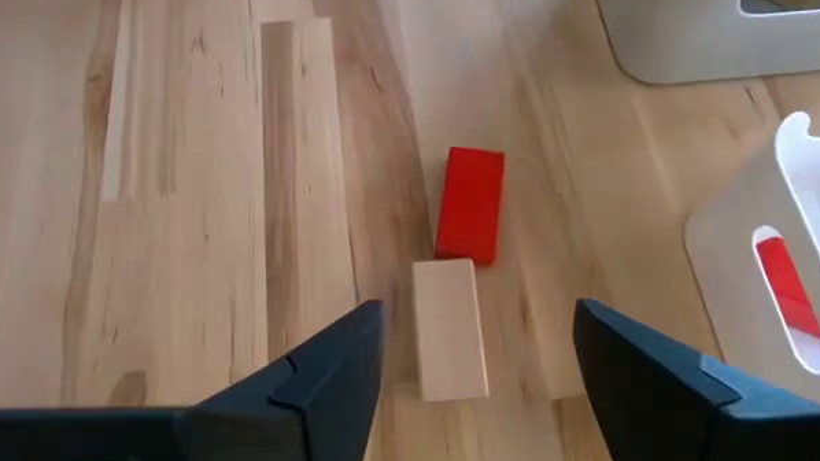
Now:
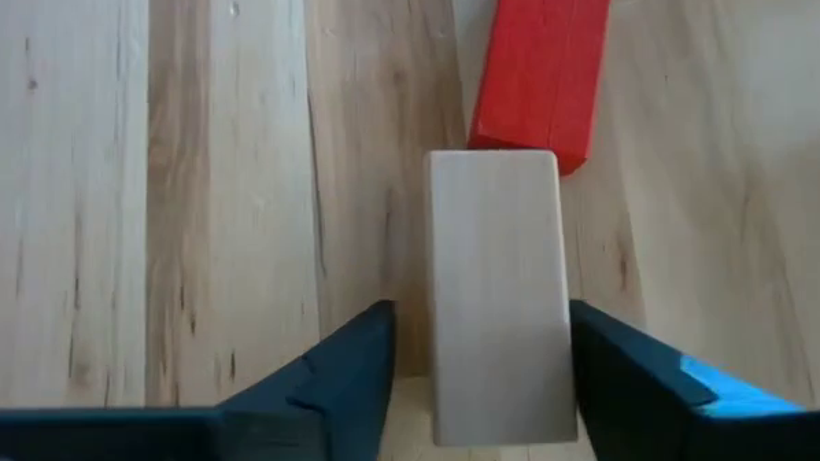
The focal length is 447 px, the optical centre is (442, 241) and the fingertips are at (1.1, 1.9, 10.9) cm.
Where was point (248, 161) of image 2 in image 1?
[319, 271]
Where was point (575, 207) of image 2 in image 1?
[494, 288]
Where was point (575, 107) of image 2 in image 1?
[486, 232]
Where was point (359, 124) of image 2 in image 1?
[376, 247]
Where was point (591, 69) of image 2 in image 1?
[494, 210]
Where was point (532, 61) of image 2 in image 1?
[464, 210]
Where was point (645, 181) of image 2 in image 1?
[533, 270]
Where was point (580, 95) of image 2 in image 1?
[489, 225]
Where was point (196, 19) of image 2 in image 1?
[288, 196]
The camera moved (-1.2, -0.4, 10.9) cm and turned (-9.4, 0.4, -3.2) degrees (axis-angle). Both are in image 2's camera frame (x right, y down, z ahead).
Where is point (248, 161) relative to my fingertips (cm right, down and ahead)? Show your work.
In image 1: (319, 271)
Lens distortion: small
Corrected for the turn = (319, 271) rotated by (9.4, -0.4, 3.2) degrees = (316, 190)
Parallax in x = 316 - 248 = 68 px
Pixels from centre = 316 - 442 = -126 px
Depth = (focal length × move right - pixels from centre × move ahead) / parallax = (447 × (-1.2) - (-126) × 10.9) / 68 = (-536.4 - (-1373.4)) / 68 = 837 / 68 = 12.3 cm
Right of the camera = (x - centre x) × depth / focal length = (248 - 442) × 12.3 / 447 = -5.3 cm
Down from the camera = (y - centre y) × depth / focal length = (161 - 241) × 12.3 / 447 = -2.2 cm
From the fingertips = (right, down, depth) - fingertips = (-5.3, -2.2, 12.3) - (1.1, 1.9, 10.9) = (-6.4, -4.1, 1.4) cm
Between the fingers? no
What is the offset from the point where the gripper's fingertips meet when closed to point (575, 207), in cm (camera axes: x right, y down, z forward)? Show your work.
In image 1: (494, 288)
Lens distortion: small
Corrected for the turn = (494, 288) rotated by (9.4, -0.4, 3.2) degrees = (490, 217)
Parallax in x = 490 - 575 = -85 px
Pixels from centre = 490 - 442 = 48 px
Depth = (focal length × move right - pixels from centre × move ahead) / parallax = (447 × (-1.2) - 48 × 10.9) / (-85) = (-536.4 - 523.2) / (-85) = -1059.6 / (-85) = 12.5 cm
Right of the camera = (x - centre x) × depth / focal length = (575 - 442) × 12.5 / 447 = 3.7 cm
Down from the camera = (y - centre y) × depth / focal length = (207 - 241) × 12.5 / 447 = -1.0 cm
From the fingertips = (right, down, depth) - fingertips = (3.7, -1.0, 12.5) - (1.1, 1.9, 10.9) = (2.6, -2.9, 1.6) cm
Between the fingers? no
